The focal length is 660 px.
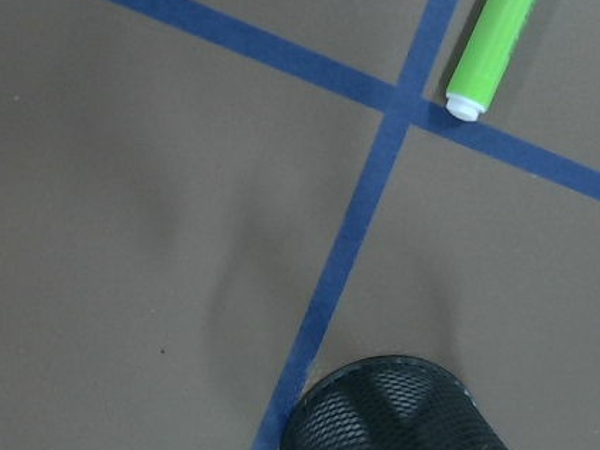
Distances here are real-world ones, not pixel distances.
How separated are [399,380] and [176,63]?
0.136 meters

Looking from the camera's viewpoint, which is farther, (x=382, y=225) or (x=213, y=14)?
(x=382, y=225)

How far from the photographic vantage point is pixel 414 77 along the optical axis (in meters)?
0.232

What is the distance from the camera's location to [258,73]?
22.5 cm

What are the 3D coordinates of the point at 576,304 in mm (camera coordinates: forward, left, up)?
(257, -111, -32)

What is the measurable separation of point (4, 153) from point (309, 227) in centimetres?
10.2

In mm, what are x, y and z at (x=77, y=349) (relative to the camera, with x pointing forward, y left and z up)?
(239, 78, -44)

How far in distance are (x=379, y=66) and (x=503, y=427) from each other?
0.155m

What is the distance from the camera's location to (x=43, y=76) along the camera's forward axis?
0.718 feet

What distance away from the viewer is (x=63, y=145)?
224 millimetres

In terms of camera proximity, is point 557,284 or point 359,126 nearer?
point 359,126

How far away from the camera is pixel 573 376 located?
264 mm

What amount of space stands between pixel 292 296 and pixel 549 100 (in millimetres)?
119

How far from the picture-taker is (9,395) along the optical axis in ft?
0.787

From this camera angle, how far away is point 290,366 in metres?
0.249

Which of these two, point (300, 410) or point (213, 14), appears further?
point (300, 410)

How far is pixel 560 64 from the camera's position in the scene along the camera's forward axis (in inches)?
9.30

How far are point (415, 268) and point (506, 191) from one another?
0.045 meters

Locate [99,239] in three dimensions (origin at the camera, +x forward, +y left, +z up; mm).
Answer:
(232, 68, -5)

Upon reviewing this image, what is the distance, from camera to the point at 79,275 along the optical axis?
233mm

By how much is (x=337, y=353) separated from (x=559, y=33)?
14.4 centimetres
